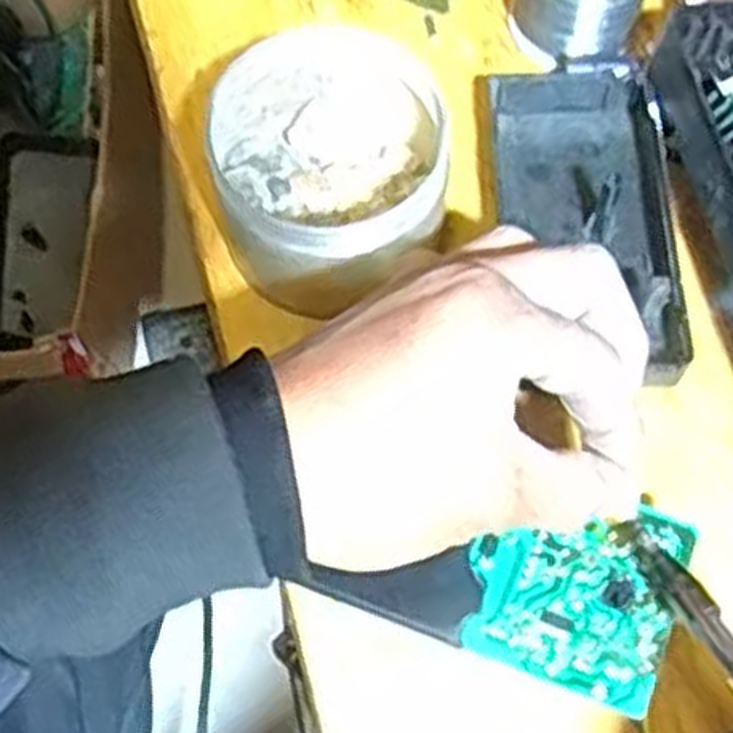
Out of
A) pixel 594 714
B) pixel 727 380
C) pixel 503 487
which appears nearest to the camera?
pixel 503 487

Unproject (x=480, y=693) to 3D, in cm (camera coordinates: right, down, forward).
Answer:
(3.9, 11.1, 38.7)

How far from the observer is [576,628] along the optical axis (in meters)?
0.353

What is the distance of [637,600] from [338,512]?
11.2 cm

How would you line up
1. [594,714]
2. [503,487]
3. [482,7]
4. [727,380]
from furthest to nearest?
[482,7]
[727,380]
[594,714]
[503,487]

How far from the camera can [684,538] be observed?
0.367m

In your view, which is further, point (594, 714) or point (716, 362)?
point (716, 362)

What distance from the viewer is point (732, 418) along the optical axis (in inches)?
16.63

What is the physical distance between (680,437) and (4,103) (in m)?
0.742

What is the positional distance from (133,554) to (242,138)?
0.623 feet

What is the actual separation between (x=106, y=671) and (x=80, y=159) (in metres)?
0.509

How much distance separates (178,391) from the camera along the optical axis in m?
0.292

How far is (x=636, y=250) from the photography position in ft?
1.432

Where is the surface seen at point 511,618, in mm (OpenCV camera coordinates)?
(45, 78, 354)

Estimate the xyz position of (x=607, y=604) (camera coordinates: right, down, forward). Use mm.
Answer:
(75, 74, 356)

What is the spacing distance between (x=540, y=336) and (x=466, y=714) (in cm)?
14.1

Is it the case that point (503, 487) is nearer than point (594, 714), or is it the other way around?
point (503, 487)

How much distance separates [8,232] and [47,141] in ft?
0.261

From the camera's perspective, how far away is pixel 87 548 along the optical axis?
28.2cm

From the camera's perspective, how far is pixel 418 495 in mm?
304

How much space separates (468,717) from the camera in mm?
384

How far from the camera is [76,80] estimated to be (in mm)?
983

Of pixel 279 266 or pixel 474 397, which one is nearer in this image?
pixel 474 397
